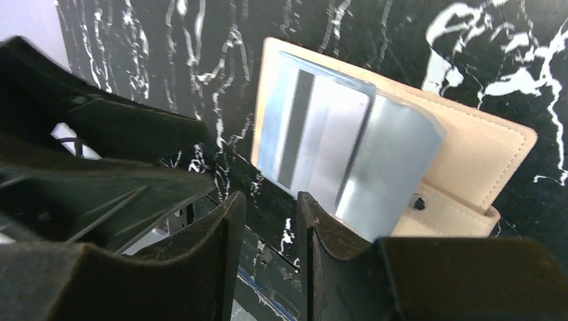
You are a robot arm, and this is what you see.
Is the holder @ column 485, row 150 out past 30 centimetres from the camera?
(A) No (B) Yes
(A)
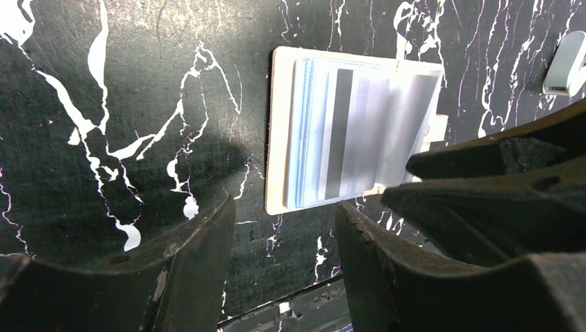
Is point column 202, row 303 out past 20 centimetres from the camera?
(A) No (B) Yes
(A)
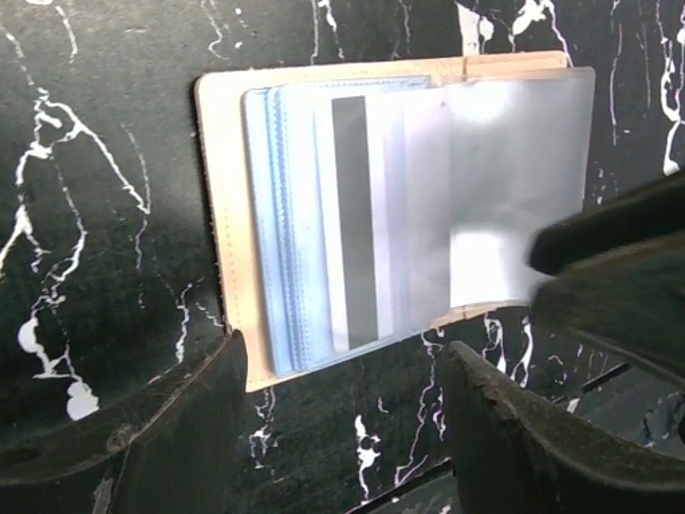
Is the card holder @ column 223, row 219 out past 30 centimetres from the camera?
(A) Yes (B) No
(B)
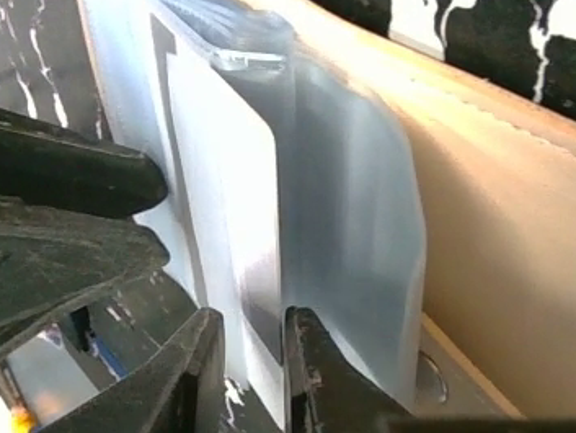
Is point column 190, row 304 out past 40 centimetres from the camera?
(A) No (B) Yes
(A)
